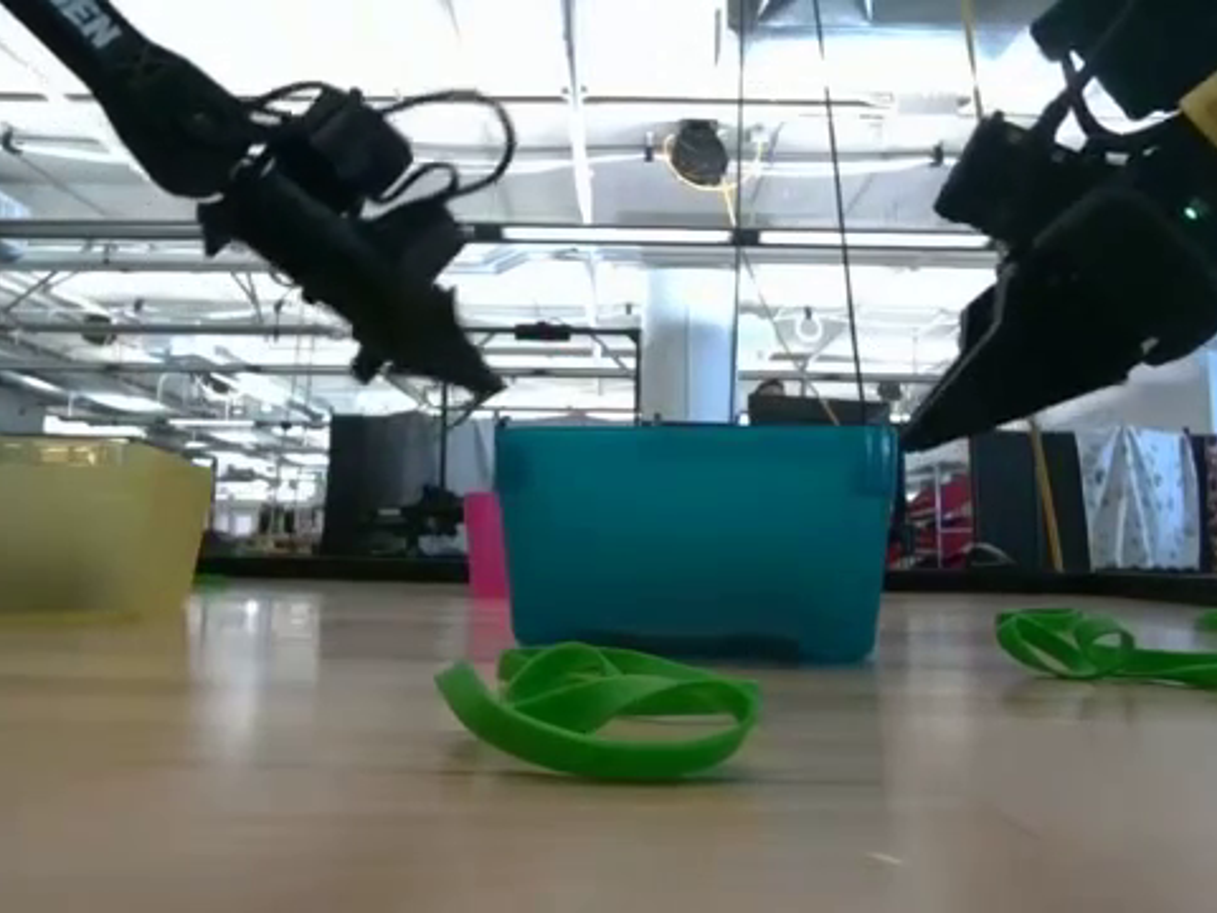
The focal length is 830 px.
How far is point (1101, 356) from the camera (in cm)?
29.8
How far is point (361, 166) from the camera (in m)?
0.573
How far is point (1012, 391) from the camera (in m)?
0.325
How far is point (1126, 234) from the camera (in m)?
0.267
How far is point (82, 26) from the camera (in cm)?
48.2
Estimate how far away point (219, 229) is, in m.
0.530
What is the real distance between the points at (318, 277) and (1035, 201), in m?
0.413
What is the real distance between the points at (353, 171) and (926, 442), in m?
0.424
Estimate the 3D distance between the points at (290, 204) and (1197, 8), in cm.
48.1
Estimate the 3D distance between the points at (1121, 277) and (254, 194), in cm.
48.3
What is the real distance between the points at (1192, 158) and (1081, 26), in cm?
6.8
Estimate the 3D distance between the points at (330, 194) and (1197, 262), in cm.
50.0
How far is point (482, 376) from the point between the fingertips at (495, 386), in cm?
1.4
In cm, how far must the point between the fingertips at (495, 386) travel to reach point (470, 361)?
2.8
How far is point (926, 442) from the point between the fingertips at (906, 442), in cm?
2.9
